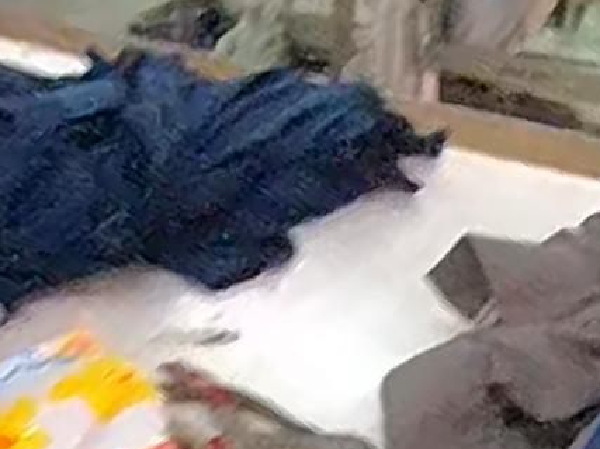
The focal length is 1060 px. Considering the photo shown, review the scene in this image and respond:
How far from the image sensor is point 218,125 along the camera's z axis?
45.52 inches

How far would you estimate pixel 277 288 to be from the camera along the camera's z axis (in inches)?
39.07

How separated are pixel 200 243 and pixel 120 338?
0.531ft

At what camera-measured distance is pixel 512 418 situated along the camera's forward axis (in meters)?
0.739

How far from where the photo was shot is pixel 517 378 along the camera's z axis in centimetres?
74.6

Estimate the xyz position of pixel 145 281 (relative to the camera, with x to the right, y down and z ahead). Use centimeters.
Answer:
(-13.0, 5.1, 96.7)

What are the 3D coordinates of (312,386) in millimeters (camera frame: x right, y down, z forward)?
(12, 130, 856)

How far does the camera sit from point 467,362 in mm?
764

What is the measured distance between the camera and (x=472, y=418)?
74.5 cm

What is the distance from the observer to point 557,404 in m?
0.728

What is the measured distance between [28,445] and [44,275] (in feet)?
1.148

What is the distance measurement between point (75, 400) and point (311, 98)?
0.650 m

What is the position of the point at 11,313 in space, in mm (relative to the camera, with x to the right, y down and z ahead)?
(-228, 74, 918)

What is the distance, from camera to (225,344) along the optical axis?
897mm

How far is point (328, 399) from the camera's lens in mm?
847
